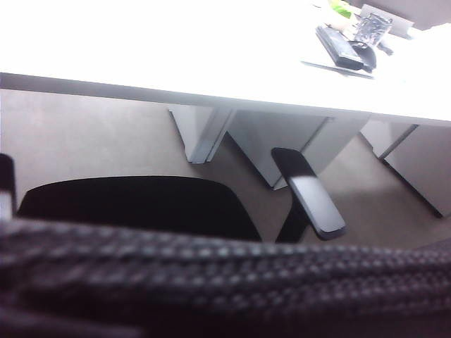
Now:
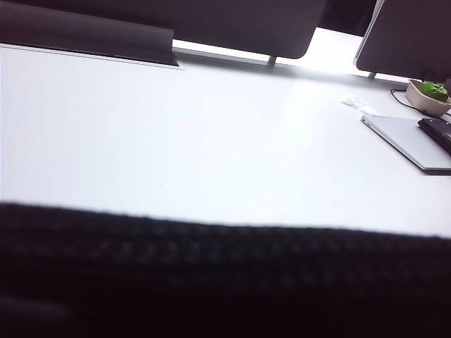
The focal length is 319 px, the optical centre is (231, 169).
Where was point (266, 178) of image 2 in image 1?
[171, 45]
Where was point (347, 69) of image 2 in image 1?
out of view
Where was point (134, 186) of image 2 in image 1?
[49, 24]
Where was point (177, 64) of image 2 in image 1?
out of view
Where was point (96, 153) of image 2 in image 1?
out of view
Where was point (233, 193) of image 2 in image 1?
[137, 48]
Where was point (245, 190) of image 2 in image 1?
[149, 48]
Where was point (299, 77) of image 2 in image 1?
out of view
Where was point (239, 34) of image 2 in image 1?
out of view
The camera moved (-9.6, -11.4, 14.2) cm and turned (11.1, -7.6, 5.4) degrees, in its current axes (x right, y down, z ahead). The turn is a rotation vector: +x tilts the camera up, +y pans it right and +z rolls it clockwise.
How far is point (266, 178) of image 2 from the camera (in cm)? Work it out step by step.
Same point in image 1: (171, 45)
Lens distortion: small
With the camera's turn undone = (171, 45) rotated by (-11.1, 7.6, -5.4) degrees = (208, 117)
Disparity in y = 117 - 178 = -61 px
Pixels from centre = 117 - 169 = -52 px
Depth = (focal length * move down - pixels from centre * move ahead) / disparity = (319 * (-11.4) - (-52) * 14.2) / (-61) = (-3636.6 - (-738.4)) / (-61) = -2898.2 / (-61) = 47.5 cm
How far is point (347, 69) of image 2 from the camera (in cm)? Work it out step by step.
Same point in image 1: out of view, so can't triangulate
Estimated depth ≈ 117.9 cm
